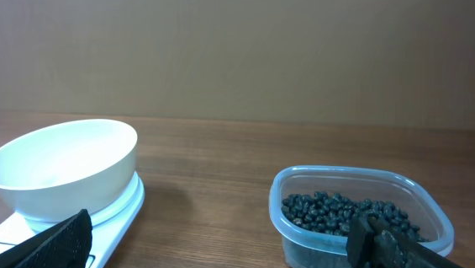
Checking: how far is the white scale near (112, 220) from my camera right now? 0.326 m.
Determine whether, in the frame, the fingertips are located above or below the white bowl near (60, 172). Below.
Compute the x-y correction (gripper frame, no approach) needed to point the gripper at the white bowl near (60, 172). 0.235 m left / 0.145 m down.
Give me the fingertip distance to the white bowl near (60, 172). 0.373 m.
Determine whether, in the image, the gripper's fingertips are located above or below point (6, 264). Above.
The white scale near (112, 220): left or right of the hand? Left.
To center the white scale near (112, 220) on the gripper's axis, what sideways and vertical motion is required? 0.136 m left / 0.165 m down.
